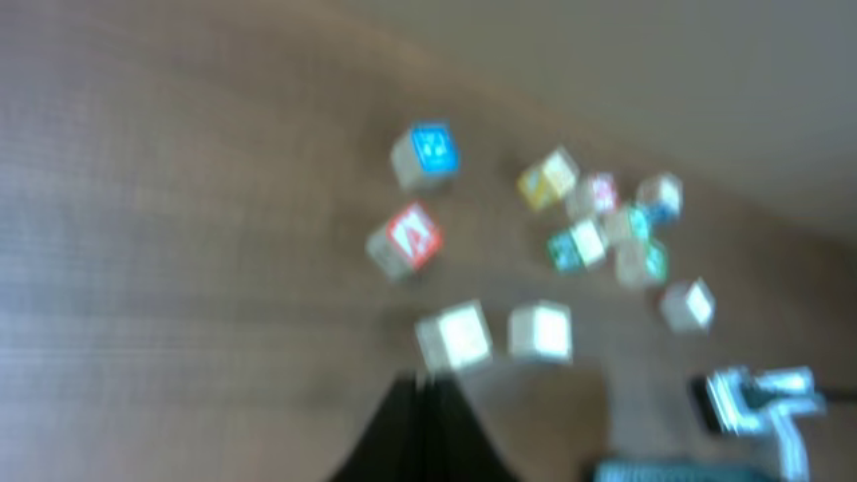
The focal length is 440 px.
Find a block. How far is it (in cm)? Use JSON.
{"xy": [423, 155], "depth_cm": 27.7}
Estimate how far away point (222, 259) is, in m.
0.227
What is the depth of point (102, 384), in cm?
18.5
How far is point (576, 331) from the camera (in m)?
0.344
